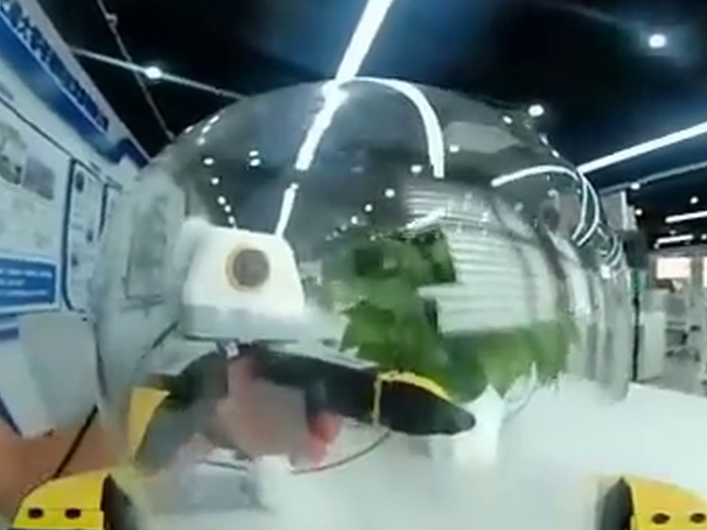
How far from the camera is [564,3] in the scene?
219.3cm

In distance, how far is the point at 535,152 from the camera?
0.279 feet

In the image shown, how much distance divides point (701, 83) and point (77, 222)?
5.02 metres

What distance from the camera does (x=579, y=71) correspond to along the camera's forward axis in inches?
112.63

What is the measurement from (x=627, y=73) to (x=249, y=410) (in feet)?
12.22

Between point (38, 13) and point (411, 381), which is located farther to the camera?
point (38, 13)

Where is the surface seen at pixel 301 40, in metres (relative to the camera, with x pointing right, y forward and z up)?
(-0.391, 2.927, 1.663)

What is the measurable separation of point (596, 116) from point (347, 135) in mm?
4188

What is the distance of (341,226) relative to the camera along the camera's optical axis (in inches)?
2.98

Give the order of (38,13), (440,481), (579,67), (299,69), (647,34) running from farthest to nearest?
1. (299,69)
2. (579,67)
3. (647,34)
4. (38,13)
5. (440,481)

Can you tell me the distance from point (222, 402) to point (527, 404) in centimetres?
5.5

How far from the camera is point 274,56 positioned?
3.13m

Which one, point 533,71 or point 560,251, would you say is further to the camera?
point 533,71

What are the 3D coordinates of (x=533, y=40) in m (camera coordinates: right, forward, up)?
(1.271, 2.636, 1.607)

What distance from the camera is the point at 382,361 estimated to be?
0.07 m

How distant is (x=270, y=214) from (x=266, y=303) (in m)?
0.02

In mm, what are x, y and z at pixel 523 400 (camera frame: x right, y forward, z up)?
(31, 73, -25)

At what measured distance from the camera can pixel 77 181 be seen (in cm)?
274.1

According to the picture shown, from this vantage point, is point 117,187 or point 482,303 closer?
point 482,303

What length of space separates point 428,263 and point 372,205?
0.01m

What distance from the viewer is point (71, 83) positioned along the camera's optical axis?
7.891 feet

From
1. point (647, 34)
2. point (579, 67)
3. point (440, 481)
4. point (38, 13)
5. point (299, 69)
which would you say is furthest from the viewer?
point (299, 69)

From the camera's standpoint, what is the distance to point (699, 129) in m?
2.93
